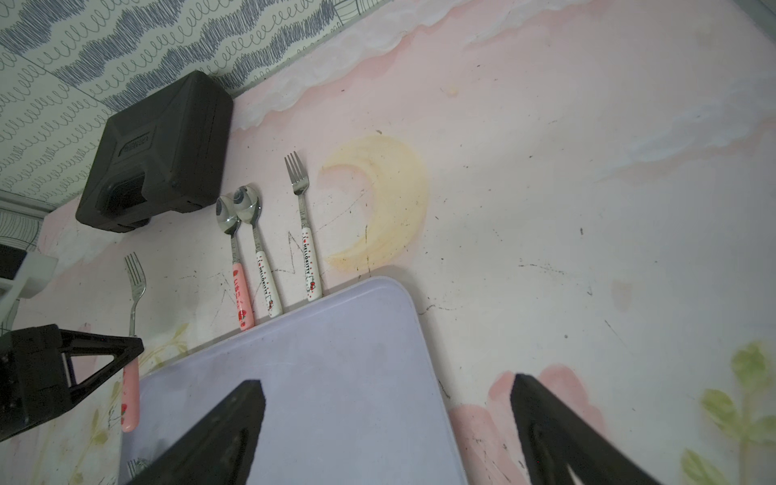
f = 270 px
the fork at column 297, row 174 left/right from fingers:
Left 11.5 centimetres.
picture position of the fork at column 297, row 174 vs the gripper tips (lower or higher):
Higher.
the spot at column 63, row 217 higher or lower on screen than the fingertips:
Higher.
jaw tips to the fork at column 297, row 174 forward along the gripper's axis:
28.7 centimetres.
